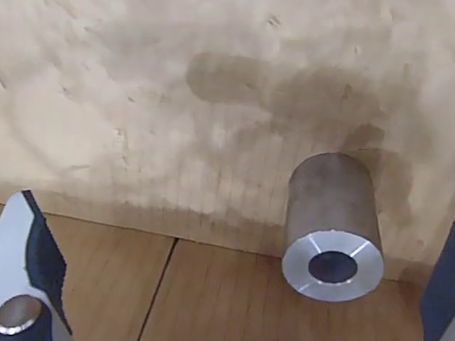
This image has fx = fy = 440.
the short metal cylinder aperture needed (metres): 0.037
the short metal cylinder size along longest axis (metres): 0.063
